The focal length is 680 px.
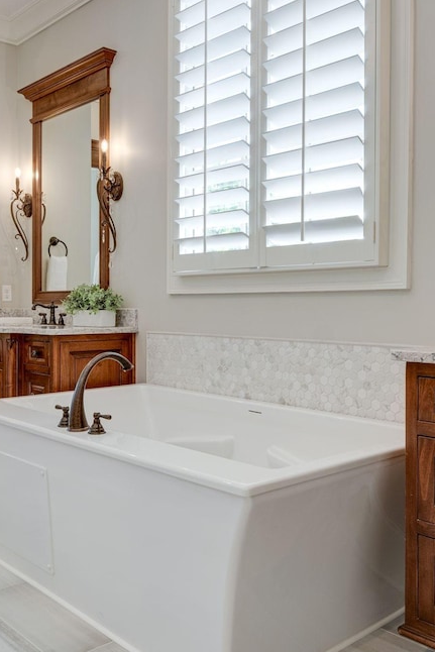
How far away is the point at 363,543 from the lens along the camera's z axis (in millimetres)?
2030

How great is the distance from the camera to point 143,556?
1.92 meters

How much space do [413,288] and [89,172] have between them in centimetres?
229

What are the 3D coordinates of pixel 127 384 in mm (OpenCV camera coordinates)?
(-491, 317, 3693)

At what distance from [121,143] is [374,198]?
71.5 inches

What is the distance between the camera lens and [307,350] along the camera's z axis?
2796 mm

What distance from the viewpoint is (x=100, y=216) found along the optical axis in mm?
3931

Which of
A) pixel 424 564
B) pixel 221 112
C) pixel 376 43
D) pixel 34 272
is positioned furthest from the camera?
pixel 34 272

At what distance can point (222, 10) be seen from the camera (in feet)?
10.1

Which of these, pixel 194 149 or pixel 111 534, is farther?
pixel 194 149

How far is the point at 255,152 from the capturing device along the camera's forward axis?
9.60 ft

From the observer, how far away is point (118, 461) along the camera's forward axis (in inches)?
76.9

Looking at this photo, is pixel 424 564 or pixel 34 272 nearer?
pixel 424 564

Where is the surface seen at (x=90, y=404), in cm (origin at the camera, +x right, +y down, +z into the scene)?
(-58, 36, 308)

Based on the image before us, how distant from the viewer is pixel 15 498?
2.49 meters

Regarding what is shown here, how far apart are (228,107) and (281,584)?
209 cm

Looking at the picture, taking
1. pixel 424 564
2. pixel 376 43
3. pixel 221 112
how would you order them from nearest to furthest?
pixel 424 564 < pixel 376 43 < pixel 221 112

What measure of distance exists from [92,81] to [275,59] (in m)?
1.59

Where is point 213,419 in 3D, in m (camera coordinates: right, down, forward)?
(-0.02, 0.41, 3.01)

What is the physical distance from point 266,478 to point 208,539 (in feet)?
0.74

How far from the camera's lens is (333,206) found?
2.63m

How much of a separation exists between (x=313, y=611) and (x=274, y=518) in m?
0.41
